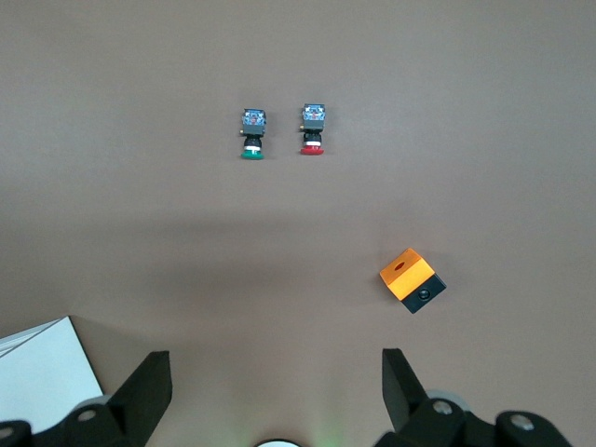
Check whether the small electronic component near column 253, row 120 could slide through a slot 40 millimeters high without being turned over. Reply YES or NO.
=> YES
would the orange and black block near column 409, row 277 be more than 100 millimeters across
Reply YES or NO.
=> NO
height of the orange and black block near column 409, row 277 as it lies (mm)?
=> 77
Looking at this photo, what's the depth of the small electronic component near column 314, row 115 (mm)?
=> 582
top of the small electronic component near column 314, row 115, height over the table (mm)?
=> 28
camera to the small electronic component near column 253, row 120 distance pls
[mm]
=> 586
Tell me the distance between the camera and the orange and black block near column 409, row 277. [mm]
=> 573
